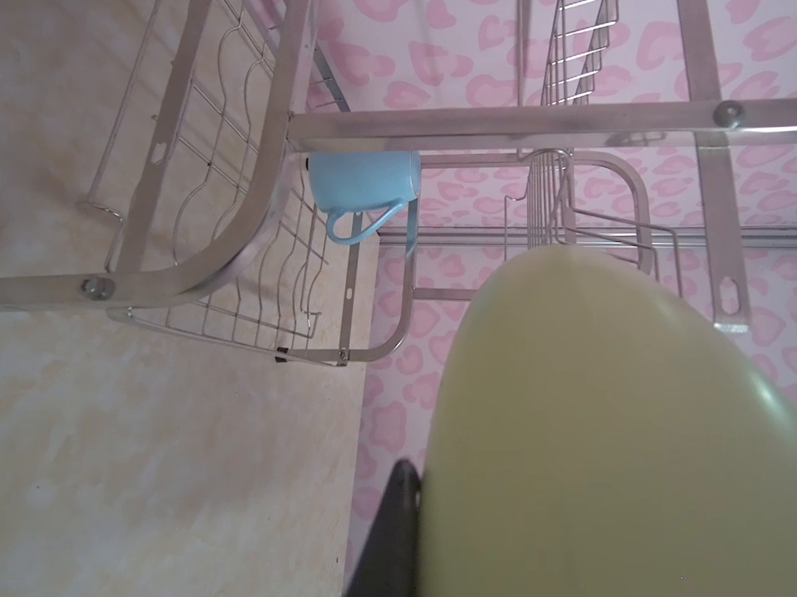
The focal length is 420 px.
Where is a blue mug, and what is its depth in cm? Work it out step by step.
Location: (360, 181)
Edges: (314, 199), (416, 197)
Span in the image = sqrt((416 - 314)**2 + (199 - 197)**2) = 102 px
Real span ~ 10.6 cm
Distance = focal length * real span / span in the image = 420 * 10.6 / 102 = 43.6 cm
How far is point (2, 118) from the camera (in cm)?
20.6
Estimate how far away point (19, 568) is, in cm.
21.5
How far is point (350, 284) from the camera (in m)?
0.481
